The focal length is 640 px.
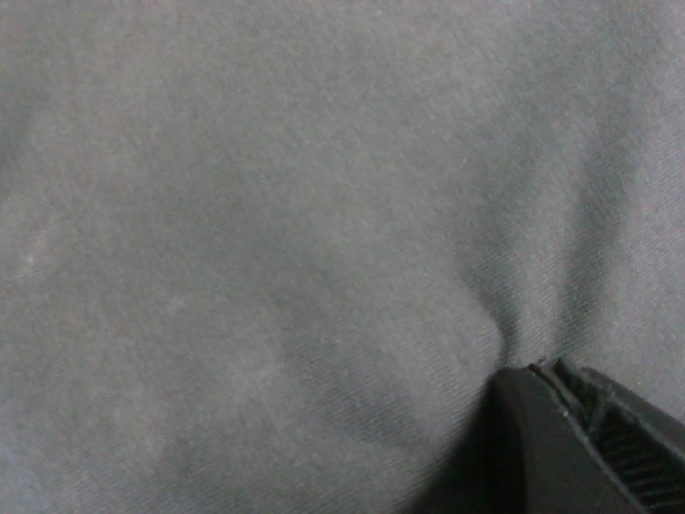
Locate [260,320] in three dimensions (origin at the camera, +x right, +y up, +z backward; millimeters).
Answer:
(-16, -13, -125)

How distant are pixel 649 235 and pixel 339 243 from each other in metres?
0.059

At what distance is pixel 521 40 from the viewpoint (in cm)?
13.2

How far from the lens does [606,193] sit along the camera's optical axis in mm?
131

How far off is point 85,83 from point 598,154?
102 mm

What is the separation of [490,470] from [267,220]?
62mm

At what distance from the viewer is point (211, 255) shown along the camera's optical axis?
12.5 centimetres

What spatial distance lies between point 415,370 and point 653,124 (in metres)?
0.068

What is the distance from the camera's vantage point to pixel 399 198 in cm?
12.8

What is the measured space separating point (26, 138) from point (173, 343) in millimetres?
49

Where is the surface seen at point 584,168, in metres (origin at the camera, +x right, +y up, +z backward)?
(0.048, 0.017, -0.132)

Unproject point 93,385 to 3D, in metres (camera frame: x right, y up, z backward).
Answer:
(-0.048, -0.025, -0.122)

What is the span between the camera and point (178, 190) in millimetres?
124

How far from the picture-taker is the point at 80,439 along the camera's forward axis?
4.79 inches

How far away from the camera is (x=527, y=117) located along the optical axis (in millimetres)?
132

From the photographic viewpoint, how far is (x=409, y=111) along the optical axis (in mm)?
129

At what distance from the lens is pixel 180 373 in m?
0.123

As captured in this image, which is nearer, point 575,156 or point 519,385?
point 519,385

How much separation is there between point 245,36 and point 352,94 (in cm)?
2.4
